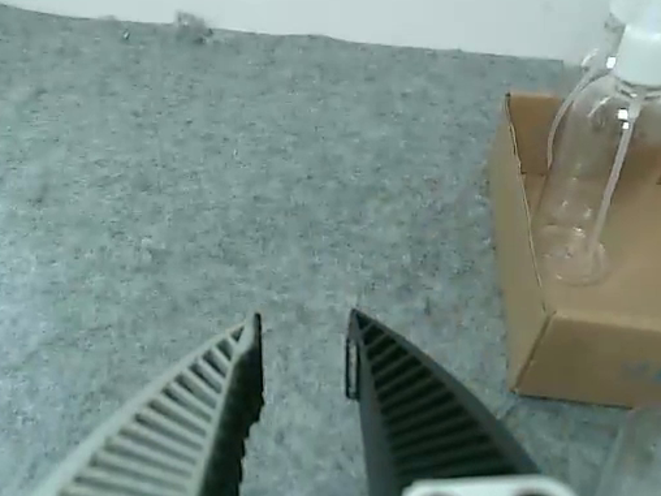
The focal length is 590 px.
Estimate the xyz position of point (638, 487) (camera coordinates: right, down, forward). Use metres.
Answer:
(0.114, 0.089, 0.221)

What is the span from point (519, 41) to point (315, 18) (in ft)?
0.53

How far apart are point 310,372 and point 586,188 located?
0.14 meters

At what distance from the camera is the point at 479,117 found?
39.5cm

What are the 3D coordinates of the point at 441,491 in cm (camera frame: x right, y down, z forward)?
(1.4, 3.1, 7.5)

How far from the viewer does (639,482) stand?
22.2cm

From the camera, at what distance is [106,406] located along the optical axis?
24.2 centimetres

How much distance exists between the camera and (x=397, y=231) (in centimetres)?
31.6

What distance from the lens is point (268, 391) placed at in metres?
0.25

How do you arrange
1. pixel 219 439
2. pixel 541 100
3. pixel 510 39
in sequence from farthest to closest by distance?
1. pixel 510 39
2. pixel 541 100
3. pixel 219 439

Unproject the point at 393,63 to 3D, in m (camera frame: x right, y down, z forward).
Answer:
(0.049, -0.142, 0.448)

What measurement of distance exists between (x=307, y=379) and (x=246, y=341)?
0.453 ft

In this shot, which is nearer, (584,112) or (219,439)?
(219,439)

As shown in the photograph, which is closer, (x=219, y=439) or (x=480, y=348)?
(x=219, y=439)

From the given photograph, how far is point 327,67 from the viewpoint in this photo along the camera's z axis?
0.44m

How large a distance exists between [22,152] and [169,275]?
151 millimetres

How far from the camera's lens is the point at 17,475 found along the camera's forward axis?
22.3 centimetres

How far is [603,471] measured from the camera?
0.738 ft

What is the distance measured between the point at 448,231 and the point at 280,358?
0.388ft

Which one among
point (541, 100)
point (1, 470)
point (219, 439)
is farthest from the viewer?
point (541, 100)

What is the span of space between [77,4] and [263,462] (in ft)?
1.44

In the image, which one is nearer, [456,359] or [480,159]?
[456,359]

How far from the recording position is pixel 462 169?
1.162 ft
